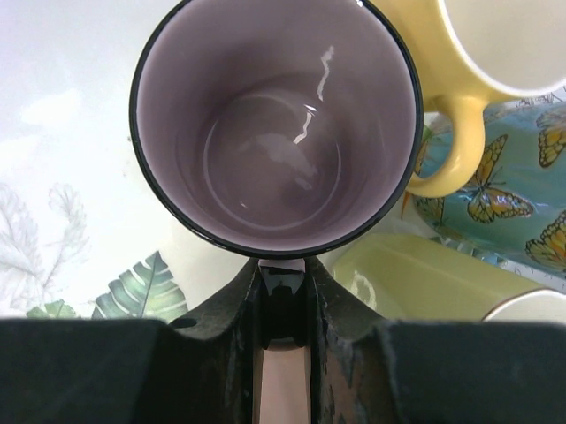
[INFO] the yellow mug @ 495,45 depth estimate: 13.4 centimeters
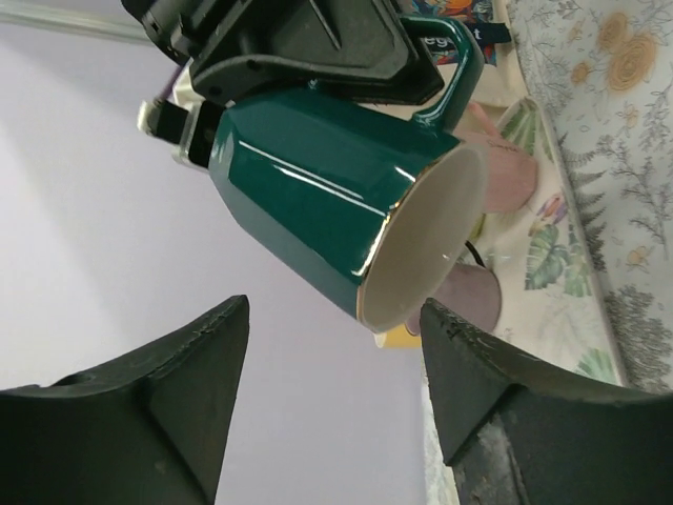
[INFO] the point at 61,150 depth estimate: 67.1 centimeters
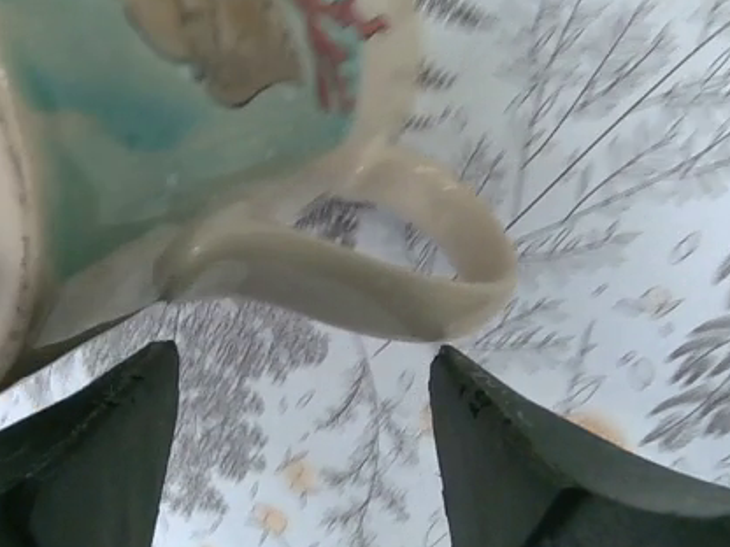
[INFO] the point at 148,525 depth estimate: 12.1 centimeters
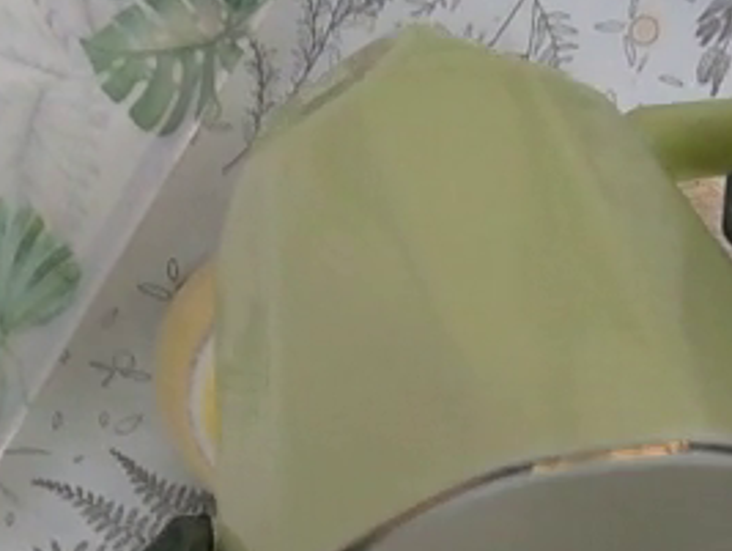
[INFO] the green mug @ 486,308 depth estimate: 12.1 centimeters
